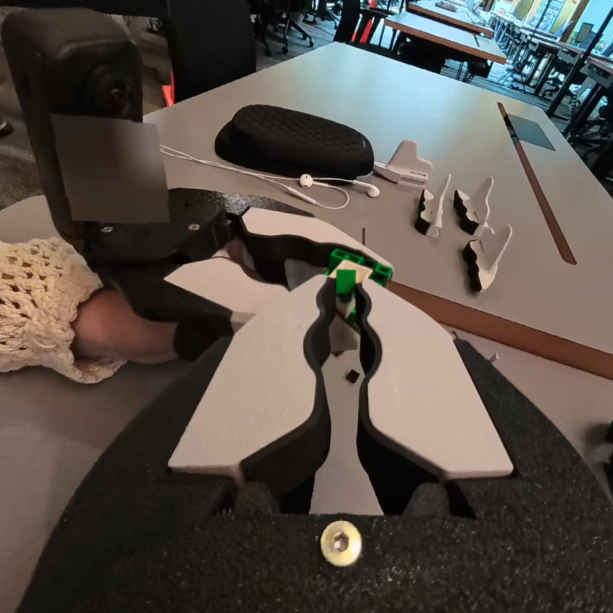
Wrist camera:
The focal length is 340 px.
**What depth does the camera see the surface at (425, 356) at in cm? Reply in plain English.**
About 8.6 cm from the camera.

**Need to know the nearer one: the surface at (583, 426) or the black case at (294, 140). Reply in plain English.**
The surface at (583, 426) sits closer.

**The green brick at (345, 280) is how far from the camera in cm? Reply in plain English.**
Close to 13.8 cm.

